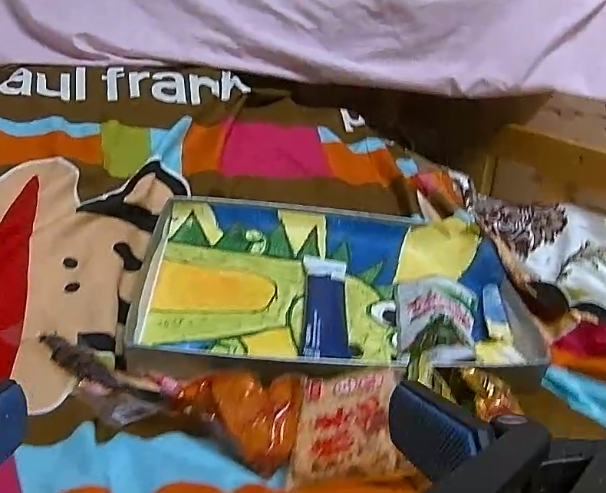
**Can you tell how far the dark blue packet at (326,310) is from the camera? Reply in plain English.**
About 508 mm from the camera.

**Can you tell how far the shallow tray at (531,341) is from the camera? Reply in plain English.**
About 478 mm from the camera.

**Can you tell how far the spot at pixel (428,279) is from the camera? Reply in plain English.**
About 559 mm from the camera.

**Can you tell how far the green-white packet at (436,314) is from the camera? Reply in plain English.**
About 489 mm from the camera.

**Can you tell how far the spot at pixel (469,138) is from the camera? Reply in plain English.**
About 960 mm from the camera.

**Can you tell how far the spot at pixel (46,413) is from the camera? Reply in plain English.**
About 326 mm from the camera.

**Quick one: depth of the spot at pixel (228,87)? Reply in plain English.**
I'd estimate 735 mm.

